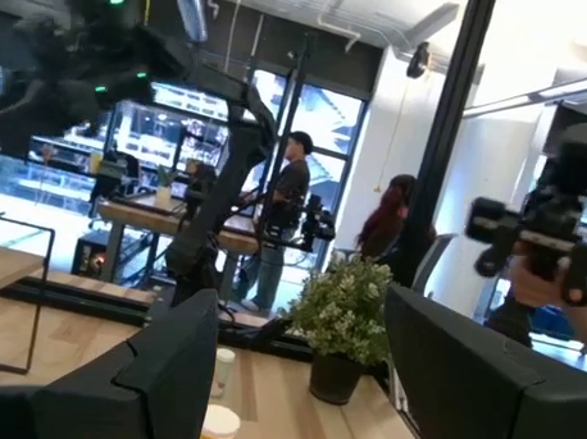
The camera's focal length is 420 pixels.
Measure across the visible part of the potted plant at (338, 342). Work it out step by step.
Real size: about 21.4 cm
Edge pixels: (336, 403), (341, 261)
Apparent size = sqrt((341 - 336)^2 + (403 - 261)^2) = 142 px
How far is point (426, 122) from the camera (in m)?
4.135
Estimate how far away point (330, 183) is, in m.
4.205
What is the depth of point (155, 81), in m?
0.522
